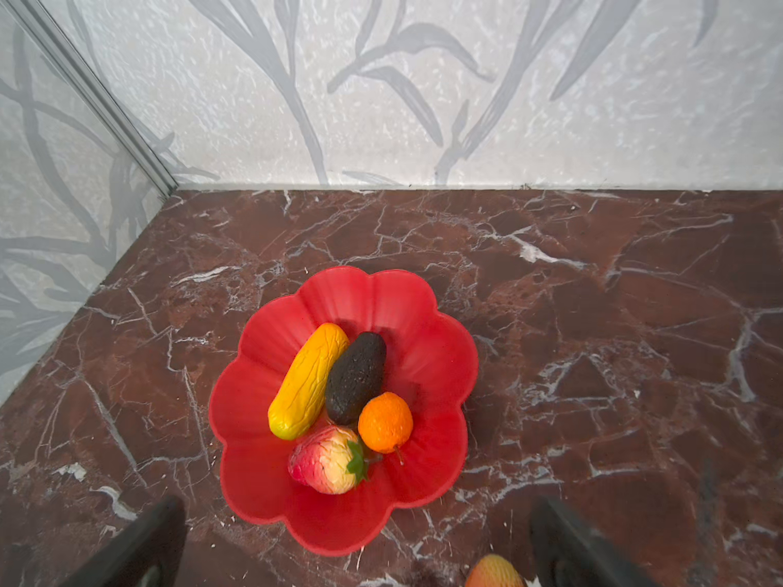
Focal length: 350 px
Along the tool axis, the strawberry near (327,465) sits beyond the tool tip by 14 centimetres.
Along where the gripper points, the separation between its tips and the red scalloped fruit bowl near (385,303) is 28 centimetres.
Moving straight along its axis, the tool tip reaches the level of the strawberry-like fruit near (495,585) after 6 centimetres.
Horizontally, the strawberry near (327,465) is offset from the gripper to the left.
The vertical component of the strawberry-like fruit near (495,585)'s offset from the gripper axis, in the wrist image, is 14 centimetres down.
From the hand's current position, the red scalloped fruit bowl near (385,303) is to the right.
Measured along the approach axis, the fingertips are short of the orange fruit near (385,426) by 16 centimetres.
For the fingers to line up with the orange fruit near (385,426), the hand should shift 3 centimetres right.
